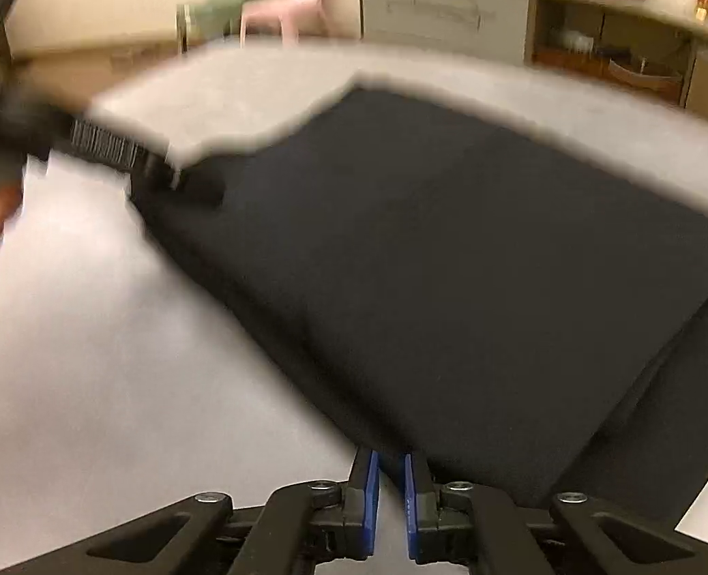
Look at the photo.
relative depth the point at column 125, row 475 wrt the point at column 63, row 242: -19.3 centimetres
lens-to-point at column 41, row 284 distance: 40.6 centimetres
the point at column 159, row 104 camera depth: 74.9 centimetres
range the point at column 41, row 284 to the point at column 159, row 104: 44.8 centimetres
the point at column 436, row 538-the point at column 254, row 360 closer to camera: the point at column 436, row 538
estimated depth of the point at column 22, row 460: 26.6 centimetres
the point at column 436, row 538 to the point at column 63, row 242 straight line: 48.5 centimetres
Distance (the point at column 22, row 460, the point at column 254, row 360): 17.1 centimetres
